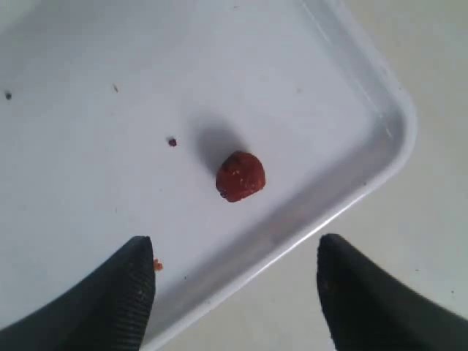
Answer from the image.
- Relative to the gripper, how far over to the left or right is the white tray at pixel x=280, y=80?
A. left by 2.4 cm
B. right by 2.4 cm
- B
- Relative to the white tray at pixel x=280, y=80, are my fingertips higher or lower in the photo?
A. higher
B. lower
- B
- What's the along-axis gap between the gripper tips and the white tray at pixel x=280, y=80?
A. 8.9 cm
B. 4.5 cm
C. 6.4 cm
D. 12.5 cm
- A
